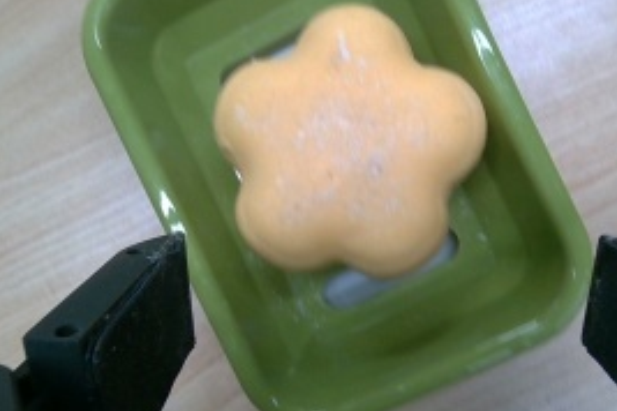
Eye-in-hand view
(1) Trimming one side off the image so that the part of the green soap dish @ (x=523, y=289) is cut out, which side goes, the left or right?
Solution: right
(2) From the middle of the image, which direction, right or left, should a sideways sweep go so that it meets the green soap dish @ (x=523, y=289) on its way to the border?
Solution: right
